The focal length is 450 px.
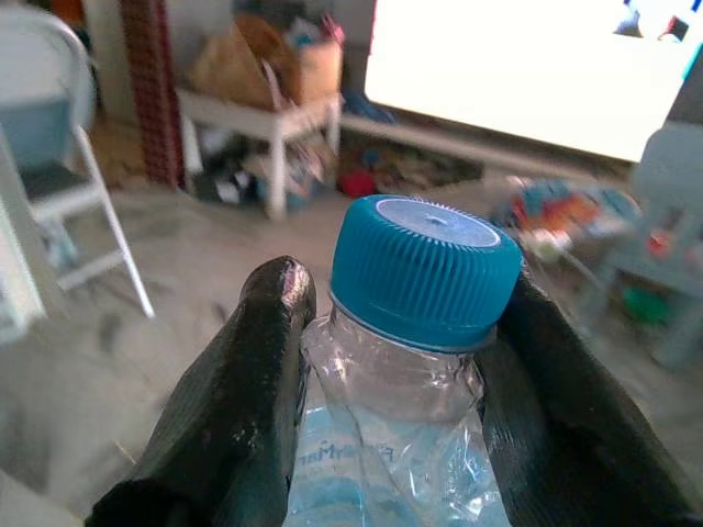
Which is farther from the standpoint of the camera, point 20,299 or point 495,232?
point 20,299

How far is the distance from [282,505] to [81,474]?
3.332ft

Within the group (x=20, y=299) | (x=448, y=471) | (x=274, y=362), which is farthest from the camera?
(x=20, y=299)

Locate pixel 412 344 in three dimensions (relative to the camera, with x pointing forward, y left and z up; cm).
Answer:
(6.8, -0.9, -1.3)

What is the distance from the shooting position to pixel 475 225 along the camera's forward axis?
0.242ft

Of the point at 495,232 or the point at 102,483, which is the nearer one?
the point at 495,232

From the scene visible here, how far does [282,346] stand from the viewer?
0.06 m

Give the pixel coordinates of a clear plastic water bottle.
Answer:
(385, 438)

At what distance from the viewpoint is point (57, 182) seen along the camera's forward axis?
0.98 m

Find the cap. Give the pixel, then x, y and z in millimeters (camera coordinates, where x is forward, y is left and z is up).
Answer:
(425, 270), at (62, -10, -2)

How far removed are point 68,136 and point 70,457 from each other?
2.276 ft

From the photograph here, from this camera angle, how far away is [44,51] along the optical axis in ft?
2.75

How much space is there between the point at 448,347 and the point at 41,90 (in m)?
1.08

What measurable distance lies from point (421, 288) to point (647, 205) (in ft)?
4.14

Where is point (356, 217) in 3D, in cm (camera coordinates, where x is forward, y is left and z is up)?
(7.1, -0.1, 0.6)

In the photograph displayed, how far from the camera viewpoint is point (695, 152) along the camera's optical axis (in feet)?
3.22

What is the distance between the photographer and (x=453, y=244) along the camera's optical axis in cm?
6.3

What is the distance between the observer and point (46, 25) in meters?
0.81

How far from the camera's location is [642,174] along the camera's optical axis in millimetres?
1047
